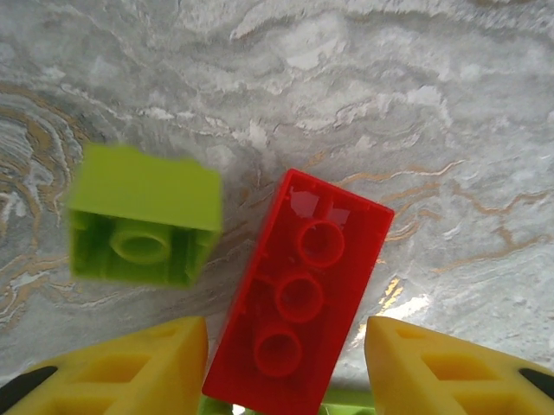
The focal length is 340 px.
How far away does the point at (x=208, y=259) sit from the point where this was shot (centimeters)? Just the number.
11.1
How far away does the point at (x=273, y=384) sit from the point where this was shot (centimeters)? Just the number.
9.2
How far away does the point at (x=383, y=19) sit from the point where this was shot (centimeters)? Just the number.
11.5
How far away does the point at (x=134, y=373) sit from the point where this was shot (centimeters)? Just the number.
7.1
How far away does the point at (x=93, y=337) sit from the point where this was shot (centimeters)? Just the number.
10.7
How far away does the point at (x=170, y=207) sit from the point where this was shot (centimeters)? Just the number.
7.9
